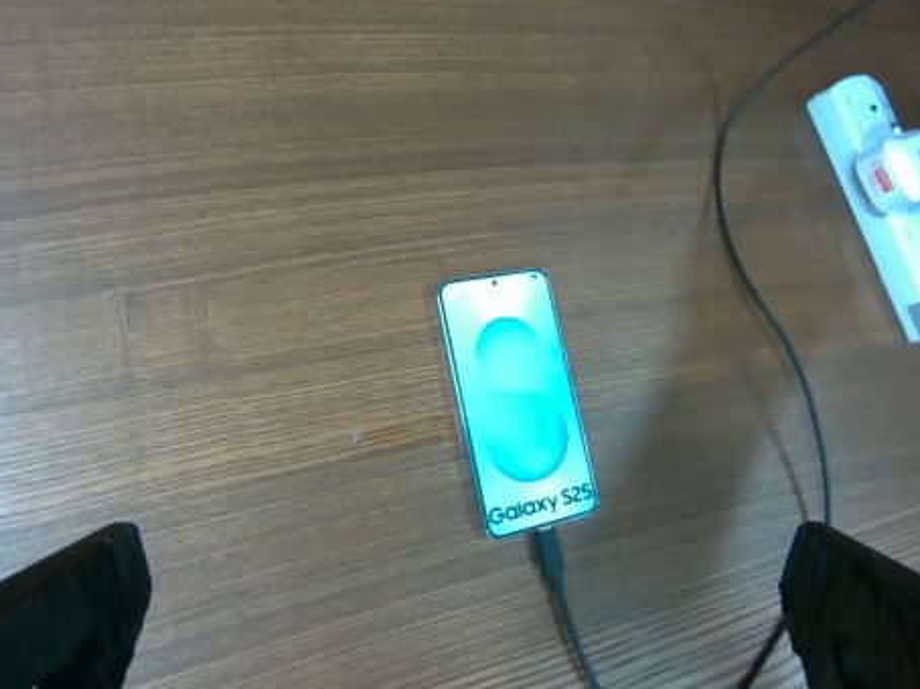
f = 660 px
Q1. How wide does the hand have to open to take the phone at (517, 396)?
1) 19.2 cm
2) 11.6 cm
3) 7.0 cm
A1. 3)

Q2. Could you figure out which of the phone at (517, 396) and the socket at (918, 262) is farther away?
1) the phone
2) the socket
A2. 2)

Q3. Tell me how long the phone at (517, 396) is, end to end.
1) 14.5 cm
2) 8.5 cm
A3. 1)

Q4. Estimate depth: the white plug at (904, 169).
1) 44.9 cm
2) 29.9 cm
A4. 1)

